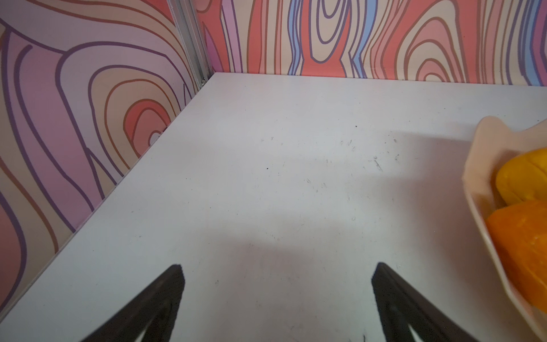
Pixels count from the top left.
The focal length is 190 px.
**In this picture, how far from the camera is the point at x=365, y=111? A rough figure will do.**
about 30 cm

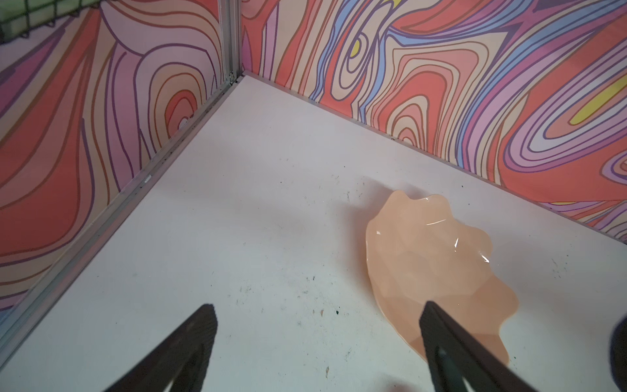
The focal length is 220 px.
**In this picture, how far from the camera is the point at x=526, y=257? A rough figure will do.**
about 48 cm

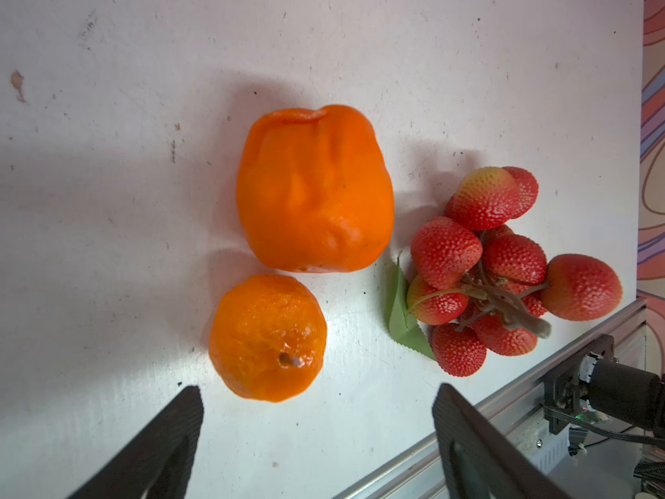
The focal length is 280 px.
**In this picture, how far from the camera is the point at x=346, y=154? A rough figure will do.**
about 10 cm

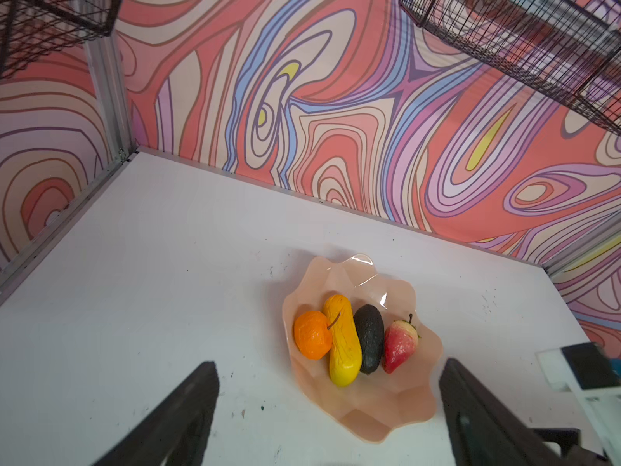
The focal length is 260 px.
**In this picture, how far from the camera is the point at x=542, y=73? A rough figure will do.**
about 43 cm

